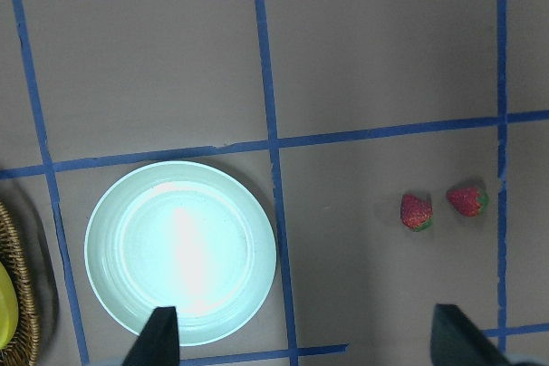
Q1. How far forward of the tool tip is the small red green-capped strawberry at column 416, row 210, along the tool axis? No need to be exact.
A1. 28 cm ahead.

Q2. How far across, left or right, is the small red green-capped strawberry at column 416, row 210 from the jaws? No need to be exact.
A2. Just about 13 cm right.

